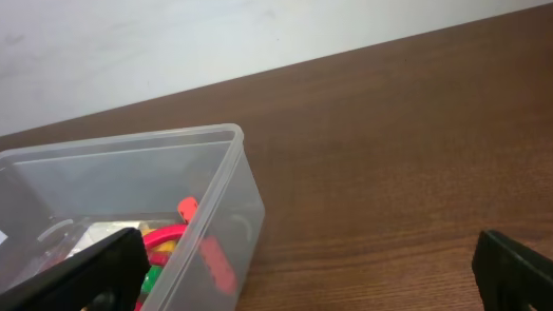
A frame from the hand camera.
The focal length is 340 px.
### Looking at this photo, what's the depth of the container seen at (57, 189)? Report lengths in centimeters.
Approximately 38.8 cm.

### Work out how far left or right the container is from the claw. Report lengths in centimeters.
It's 28.6 cm left.

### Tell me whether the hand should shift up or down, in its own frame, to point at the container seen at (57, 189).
It's down.

